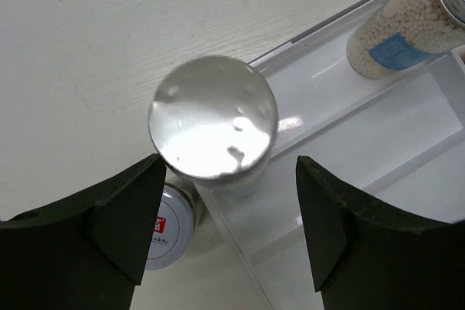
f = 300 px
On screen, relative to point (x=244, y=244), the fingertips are higher.
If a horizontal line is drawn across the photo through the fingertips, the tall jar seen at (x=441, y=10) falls above it.
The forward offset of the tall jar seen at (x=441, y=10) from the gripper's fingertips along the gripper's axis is 89 millimetres.
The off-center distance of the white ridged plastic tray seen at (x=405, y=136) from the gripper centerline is 178 millimetres to the right.
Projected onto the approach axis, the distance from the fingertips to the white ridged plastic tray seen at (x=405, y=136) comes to 112 millimetres.
